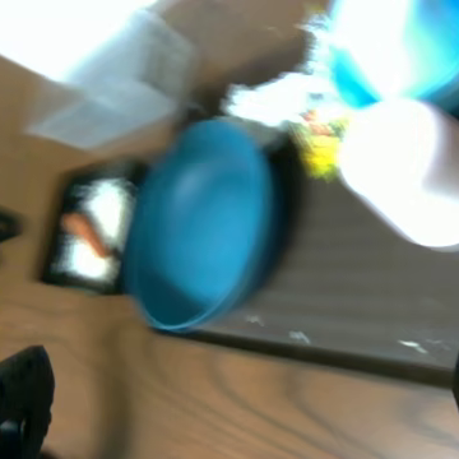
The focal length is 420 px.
<question>the move, not forward, that aims the claw at the light blue bowl at column 439, row 36?</question>
<answer>0.115 m right, 0.073 m up</answer>
<question>How far in the gripper's pointing direction does the light blue bowl at column 439, row 36 lie beyond the fingertips?</question>
<answer>0.198 m</answer>
